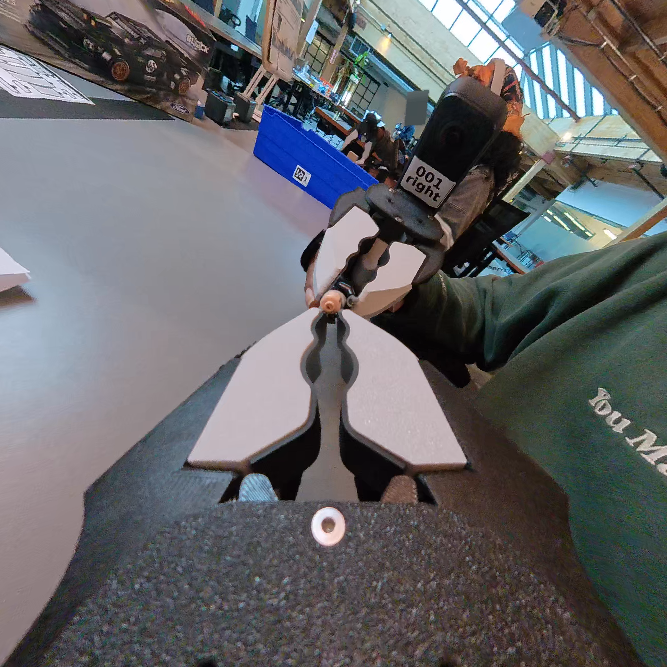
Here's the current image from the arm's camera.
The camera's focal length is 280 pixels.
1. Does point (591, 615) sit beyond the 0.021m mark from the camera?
Yes.
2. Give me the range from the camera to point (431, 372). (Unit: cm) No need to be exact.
About 9cm.
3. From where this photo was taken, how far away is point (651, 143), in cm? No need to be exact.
About 375cm.
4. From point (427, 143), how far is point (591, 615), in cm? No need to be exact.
About 25cm.
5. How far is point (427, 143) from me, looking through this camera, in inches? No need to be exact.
About 8in.
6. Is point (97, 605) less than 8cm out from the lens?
Yes.
